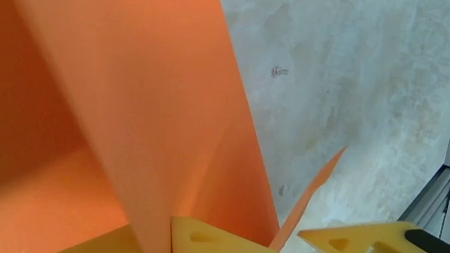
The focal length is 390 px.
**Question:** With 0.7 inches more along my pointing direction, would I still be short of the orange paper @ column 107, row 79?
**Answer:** Yep

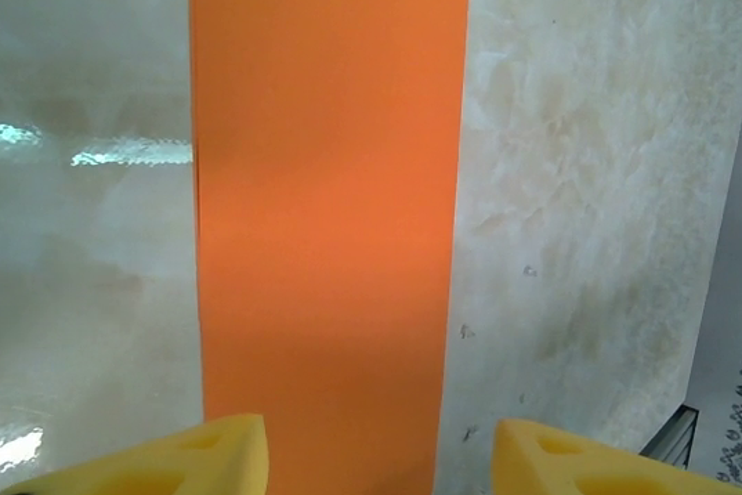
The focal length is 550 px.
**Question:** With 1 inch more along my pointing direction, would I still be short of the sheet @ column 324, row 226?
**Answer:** Yep

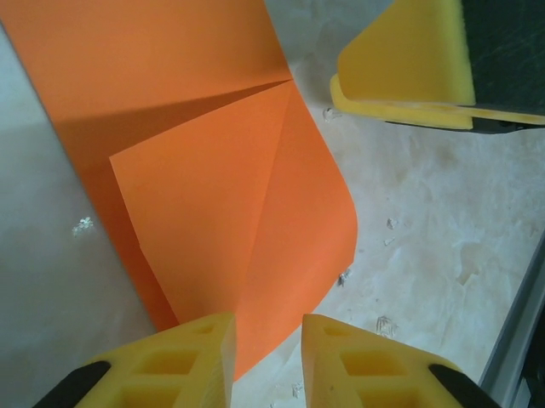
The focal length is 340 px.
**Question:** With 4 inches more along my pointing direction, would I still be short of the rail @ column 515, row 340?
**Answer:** Yep

